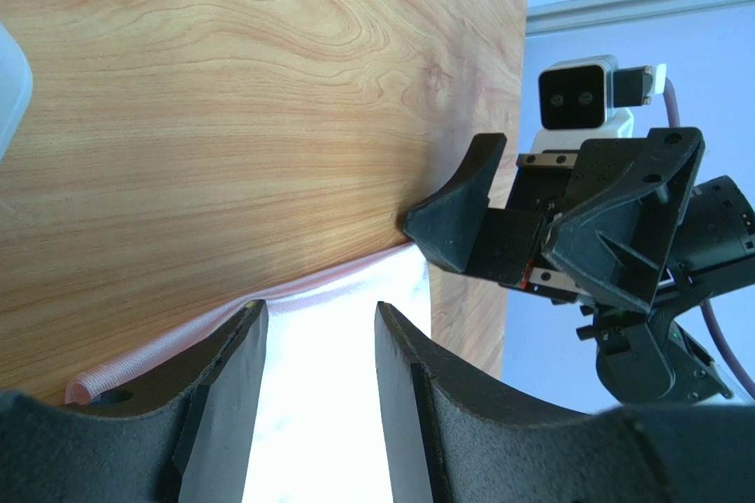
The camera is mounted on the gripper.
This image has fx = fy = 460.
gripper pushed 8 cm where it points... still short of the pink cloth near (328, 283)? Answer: No
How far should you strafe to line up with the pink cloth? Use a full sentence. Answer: To line the gripper up with the pink cloth, it needs to move 0.4 cm right.
